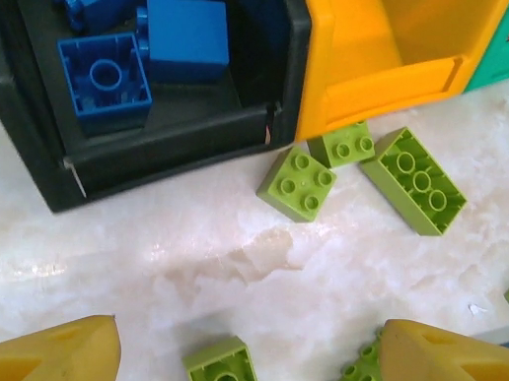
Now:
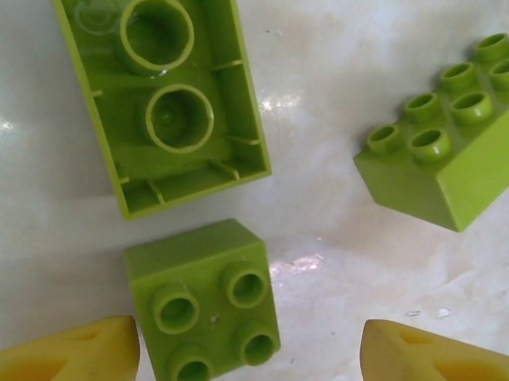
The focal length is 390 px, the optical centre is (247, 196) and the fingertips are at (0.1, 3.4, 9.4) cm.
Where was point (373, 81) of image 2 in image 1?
[324, 359]
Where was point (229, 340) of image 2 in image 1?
out of view
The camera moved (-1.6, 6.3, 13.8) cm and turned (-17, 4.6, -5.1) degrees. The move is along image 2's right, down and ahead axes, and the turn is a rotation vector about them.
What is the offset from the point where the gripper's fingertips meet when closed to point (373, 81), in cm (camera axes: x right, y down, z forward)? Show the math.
Match in image 1: (324, 359)
Lens distortion: small
With the camera's turn undone = (324, 359) rotated by (17, -4.6, 5.1) degrees = (279, 238)
Disparity in y = 238 − 81 = 157 px
Pixels from centre = 238 − 196 = 42 px
Depth = (focal length × move down − pixels from centre × move ahead) / disparity = (390 × 6.3 − 42 × 13.8) / 157 = (2457 − 579.6) / 157 = 1877.4 / 157 = 12.0 cm
Right of the camera = (x − centre x) × depth / focal length = (373 − 247) × 12.0 / 390 = 3.9 cm
Down from the camera = (y − centre y) × depth / focal length = (81 − 196) × 12.0 / 390 = -3.5 cm
From the fingertips = (right, down, depth) − fingertips = (3.9, -3.5, 12.0) − (0.1, 3.4, 9.4) = (3.8, -6.9, 2.6) cm
Between the fingers? no
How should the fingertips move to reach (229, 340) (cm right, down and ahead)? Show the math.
Match in image 1: out of view, so can't triangulate
Estimated depth ≈ 9.1 cm
Right of the camera = (x − centre x) × depth / focal length = (229 − 247) × 9.1 / 390 = -0.4 cm
Down from the camera = (y − centre y) × depth / focal length = (340 − 196) × 9.1 / 390 = 3.4 cm
From the fingertips = (right, down, depth) − fingertips = (-0.4, 3.4, 9.1) − (0.1, 3.4, 9.4) = (-0.5, 0.0, -0.3) cm
Between the fingers? yes
